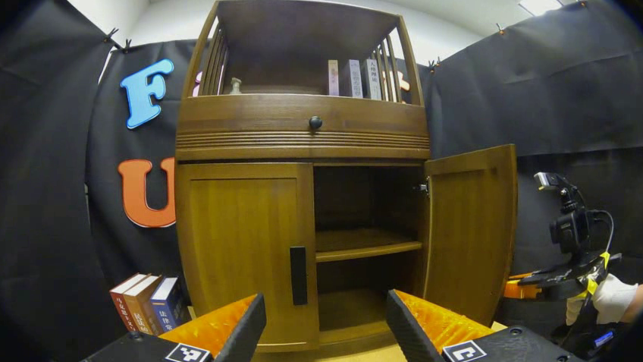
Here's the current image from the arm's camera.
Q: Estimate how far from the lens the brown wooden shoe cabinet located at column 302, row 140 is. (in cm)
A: roughly 45 centimeters
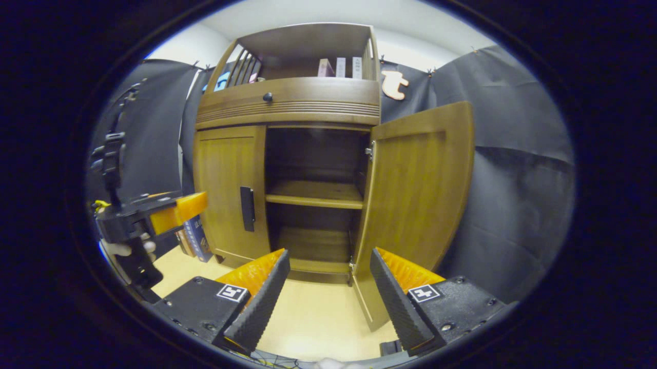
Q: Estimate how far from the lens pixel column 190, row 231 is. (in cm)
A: roughly 49 centimeters
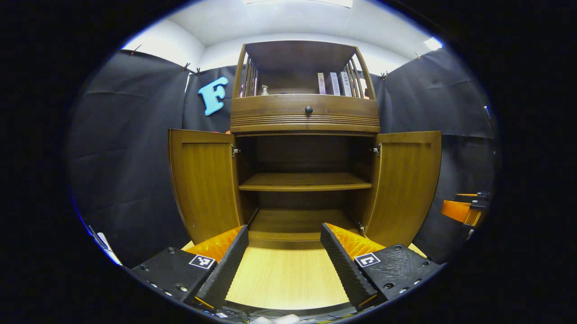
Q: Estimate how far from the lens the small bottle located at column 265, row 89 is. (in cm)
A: roughly 72 centimeters
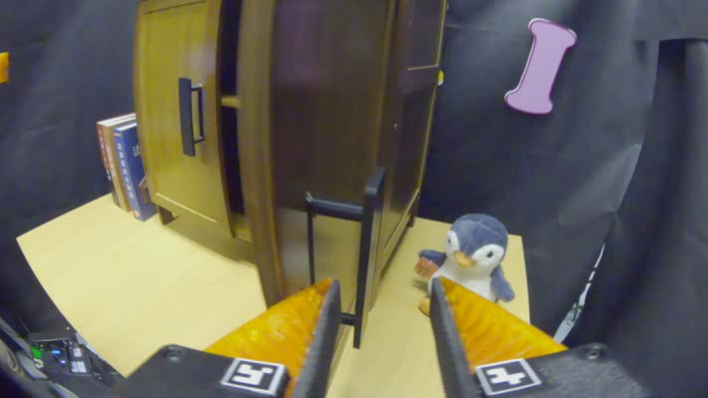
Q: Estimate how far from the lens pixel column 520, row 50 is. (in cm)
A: roughly 71 centimeters
